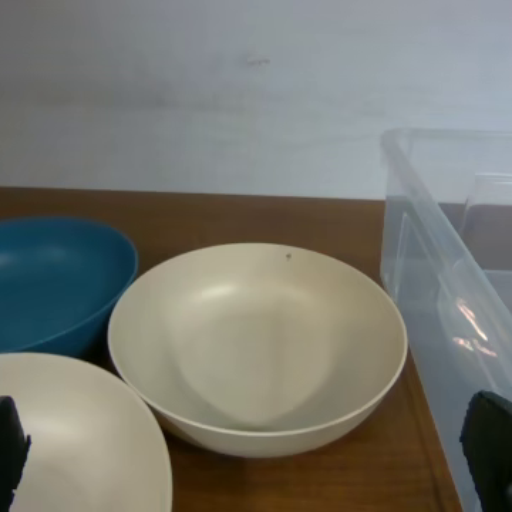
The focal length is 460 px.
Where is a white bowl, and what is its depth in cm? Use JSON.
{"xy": [258, 343], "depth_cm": 36.3}
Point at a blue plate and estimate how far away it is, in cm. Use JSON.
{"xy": [12, 286], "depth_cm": 42.6}
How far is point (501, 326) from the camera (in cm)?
16.1
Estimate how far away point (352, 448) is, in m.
0.285
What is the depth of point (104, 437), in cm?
25.4
